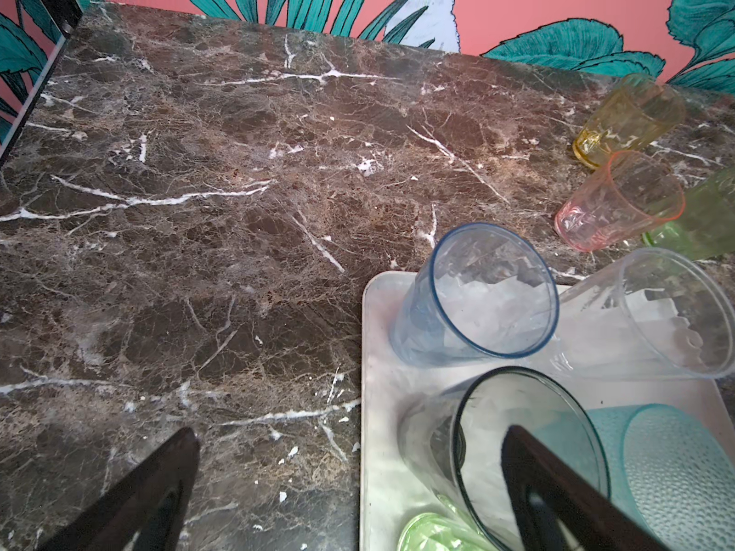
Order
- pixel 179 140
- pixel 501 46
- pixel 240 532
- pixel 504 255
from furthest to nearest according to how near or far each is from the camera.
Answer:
pixel 501 46, pixel 179 140, pixel 240 532, pixel 504 255

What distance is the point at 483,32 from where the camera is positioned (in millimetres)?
511

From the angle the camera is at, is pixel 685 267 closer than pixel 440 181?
Yes

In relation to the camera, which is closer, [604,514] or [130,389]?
[604,514]

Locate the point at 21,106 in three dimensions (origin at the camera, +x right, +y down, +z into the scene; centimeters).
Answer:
(-46.4, -21.1, 37.7)

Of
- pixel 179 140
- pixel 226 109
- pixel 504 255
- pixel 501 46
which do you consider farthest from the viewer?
pixel 501 46

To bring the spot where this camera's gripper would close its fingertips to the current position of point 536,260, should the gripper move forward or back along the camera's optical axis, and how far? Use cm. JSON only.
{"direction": "forward", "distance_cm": 11.2}

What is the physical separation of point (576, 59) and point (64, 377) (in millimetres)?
821

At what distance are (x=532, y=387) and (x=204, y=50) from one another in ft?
1.75

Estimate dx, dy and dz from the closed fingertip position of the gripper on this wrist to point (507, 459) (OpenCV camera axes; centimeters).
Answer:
(4.9, 0.4, 0.3)

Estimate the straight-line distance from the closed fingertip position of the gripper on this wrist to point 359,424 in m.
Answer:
0.20

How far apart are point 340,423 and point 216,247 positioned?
207mm

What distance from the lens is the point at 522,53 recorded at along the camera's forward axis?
54.3 cm

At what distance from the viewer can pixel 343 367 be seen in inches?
11.84

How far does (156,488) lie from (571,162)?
564 millimetres

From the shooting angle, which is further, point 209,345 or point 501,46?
point 501,46

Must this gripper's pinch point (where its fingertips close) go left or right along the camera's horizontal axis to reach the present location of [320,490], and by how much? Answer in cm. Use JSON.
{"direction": "left", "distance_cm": 3.3}

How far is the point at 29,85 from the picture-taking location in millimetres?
388

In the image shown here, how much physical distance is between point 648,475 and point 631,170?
0.31 m

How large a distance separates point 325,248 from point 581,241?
307mm

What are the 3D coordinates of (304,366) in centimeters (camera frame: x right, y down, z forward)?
(-6.1, 8.0, 29.4)

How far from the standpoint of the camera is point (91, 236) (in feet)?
0.97

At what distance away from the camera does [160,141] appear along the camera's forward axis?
13.79 inches

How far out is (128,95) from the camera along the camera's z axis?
364 mm

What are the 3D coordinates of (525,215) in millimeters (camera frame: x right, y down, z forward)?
(203, -73, 415)

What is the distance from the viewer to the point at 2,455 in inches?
8.83

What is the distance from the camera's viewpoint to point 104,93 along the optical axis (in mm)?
358
